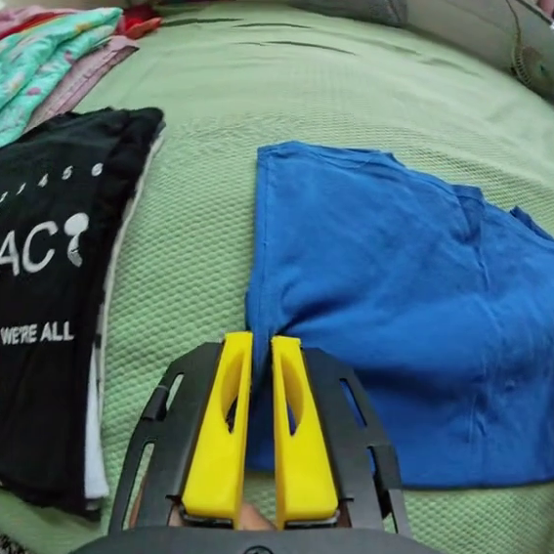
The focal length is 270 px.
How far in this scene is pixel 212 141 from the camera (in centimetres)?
32.6

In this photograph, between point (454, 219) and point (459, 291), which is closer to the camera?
point (459, 291)

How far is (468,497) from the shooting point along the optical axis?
0.506 feet

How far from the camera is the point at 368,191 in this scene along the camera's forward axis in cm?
29.2

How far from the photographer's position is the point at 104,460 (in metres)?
0.172

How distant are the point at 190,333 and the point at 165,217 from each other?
0.125 m

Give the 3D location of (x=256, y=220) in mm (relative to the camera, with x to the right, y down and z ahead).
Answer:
(-19, -54, 260)

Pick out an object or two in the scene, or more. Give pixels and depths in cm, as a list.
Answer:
- green bed (201,170): 29.7 cm
- blue t-shirt (416,317): 22.5 cm

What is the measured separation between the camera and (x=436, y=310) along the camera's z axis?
230 millimetres

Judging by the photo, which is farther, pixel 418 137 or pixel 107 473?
pixel 418 137

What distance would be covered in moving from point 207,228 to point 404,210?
0.205 meters

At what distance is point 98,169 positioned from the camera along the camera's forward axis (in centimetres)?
21.4

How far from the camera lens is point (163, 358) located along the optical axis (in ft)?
0.672

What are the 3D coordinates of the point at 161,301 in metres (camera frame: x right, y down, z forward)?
(-0.099, 0.018, 0.225)

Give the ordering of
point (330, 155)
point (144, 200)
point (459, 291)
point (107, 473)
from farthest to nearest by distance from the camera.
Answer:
point (330, 155)
point (144, 200)
point (459, 291)
point (107, 473)

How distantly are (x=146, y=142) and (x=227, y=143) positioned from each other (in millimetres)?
95

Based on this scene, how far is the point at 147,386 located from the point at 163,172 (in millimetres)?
238

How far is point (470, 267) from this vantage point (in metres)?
0.256
